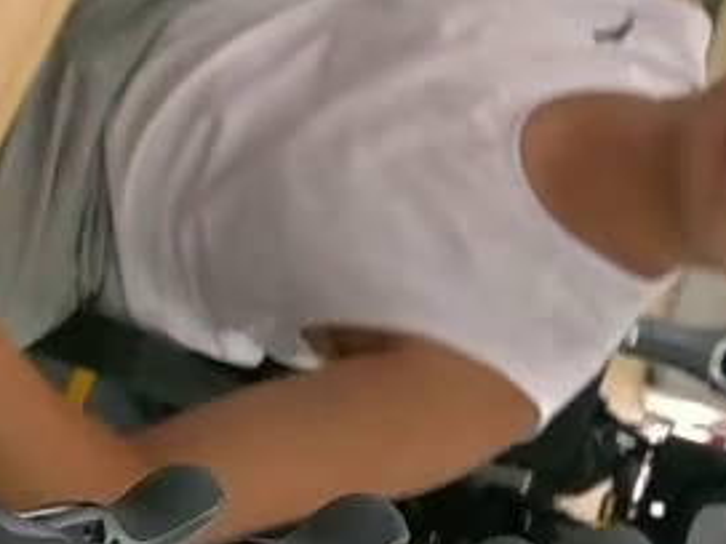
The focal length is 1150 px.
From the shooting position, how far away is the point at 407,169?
0.859 metres

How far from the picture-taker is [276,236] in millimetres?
894

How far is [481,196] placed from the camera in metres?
0.848

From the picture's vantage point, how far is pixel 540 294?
0.854 m

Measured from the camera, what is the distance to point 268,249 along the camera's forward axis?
2.951 ft

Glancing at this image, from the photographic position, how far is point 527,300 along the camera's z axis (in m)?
0.854

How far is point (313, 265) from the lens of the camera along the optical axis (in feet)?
2.883

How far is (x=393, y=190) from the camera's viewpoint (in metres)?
0.860

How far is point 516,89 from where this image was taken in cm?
86.5
